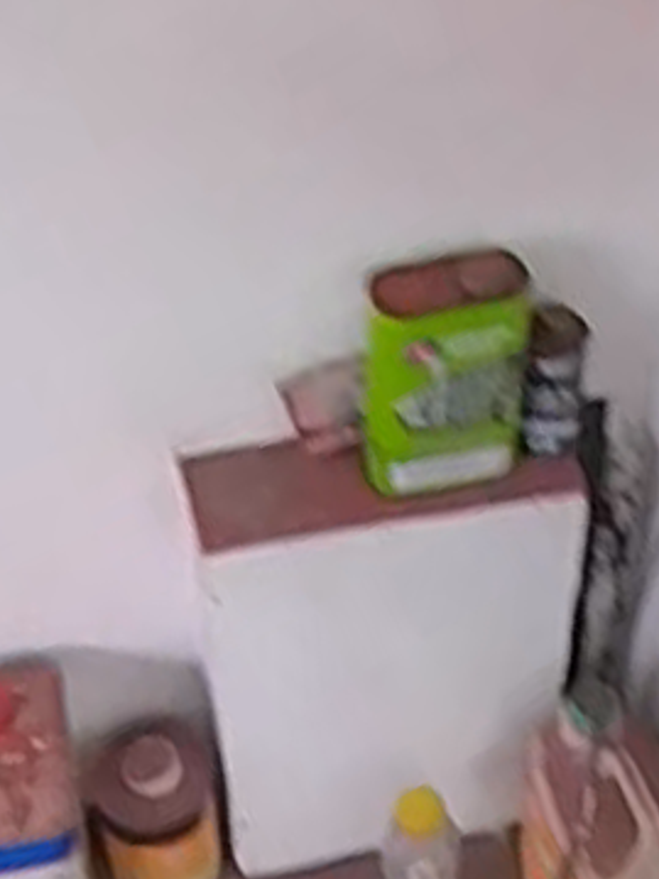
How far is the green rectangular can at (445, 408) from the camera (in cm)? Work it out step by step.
Edges: (447, 310), (447, 491)
True size ~ 13.1 cm
Apparent size = 491 - 310 = 181 px
Focal length ~ 1560 px
Depth = focal length * true size / apparent size = 1560 * 13.1 / 181 = 112.9 cm
